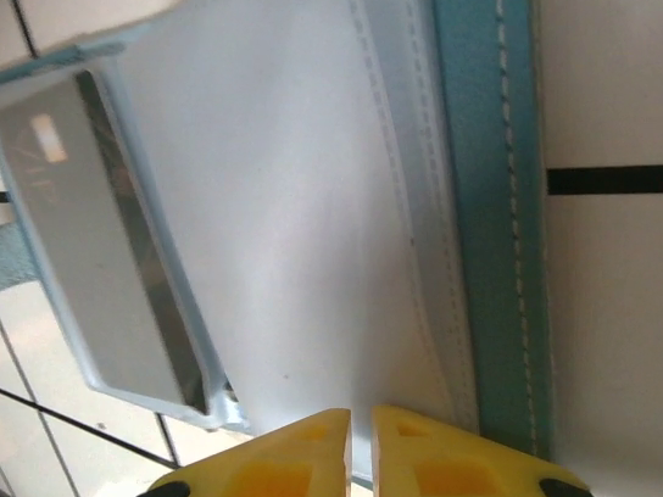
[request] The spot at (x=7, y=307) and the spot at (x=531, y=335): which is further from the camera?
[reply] the spot at (x=7, y=307)
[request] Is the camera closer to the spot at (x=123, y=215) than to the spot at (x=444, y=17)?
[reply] no
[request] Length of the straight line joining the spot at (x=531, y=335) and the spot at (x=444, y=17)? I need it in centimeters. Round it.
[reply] 5 cm
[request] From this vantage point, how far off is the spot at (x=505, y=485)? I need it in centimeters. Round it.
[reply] 6 cm
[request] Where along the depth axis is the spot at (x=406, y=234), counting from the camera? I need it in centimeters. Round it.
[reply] 8 cm
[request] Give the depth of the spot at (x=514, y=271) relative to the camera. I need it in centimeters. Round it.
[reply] 7 cm
